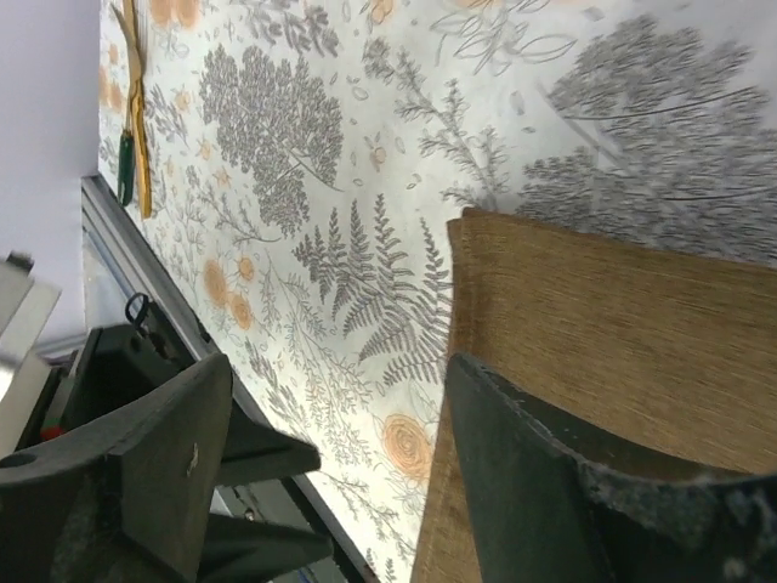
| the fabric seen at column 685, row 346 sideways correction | Right 12 cm |
